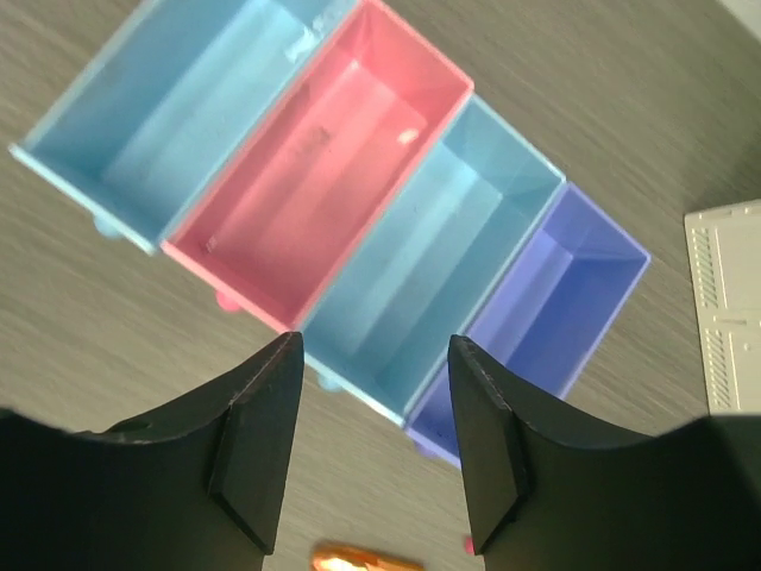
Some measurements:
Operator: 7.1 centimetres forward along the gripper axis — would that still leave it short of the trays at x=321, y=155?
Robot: Yes.
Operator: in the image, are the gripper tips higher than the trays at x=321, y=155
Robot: No.
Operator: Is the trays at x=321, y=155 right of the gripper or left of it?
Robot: left
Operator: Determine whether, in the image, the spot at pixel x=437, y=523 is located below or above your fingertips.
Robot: Below.
